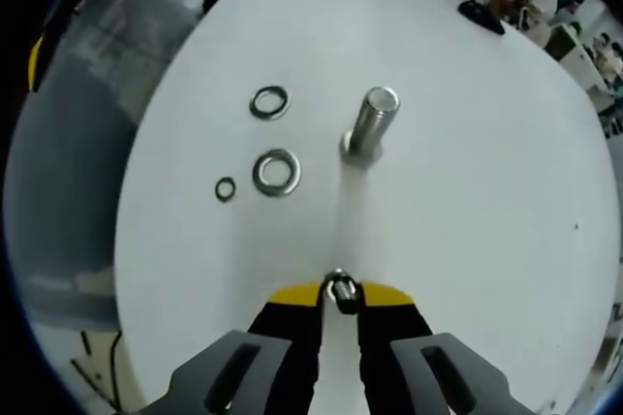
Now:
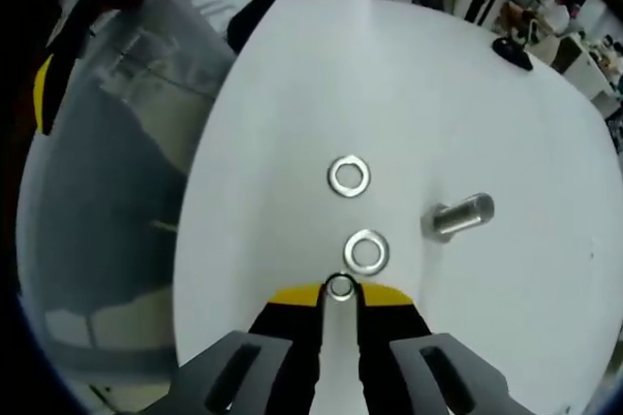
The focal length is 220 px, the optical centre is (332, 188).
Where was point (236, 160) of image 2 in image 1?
[181, 105]
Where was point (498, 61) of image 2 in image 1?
[467, 24]
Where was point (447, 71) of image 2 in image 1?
[401, 24]
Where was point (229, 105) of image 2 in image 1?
[185, 62]
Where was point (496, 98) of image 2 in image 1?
[456, 51]
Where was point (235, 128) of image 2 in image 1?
[185, 80]
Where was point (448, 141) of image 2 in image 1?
[389, 80]
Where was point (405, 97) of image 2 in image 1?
[346, 43]
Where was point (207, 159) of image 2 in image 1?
[159, 107]
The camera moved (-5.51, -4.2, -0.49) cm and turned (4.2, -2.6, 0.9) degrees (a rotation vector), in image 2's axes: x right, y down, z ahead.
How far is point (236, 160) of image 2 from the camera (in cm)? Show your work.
In image 1: (181, 105)
Lens distortion: too large to triangulate
Estimated depth: about 18.5 cm
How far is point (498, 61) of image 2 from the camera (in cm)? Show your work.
In image 1: (467, 24)
Lens distortion: too large to triangulate
Estimated depth: about 24.9 cm
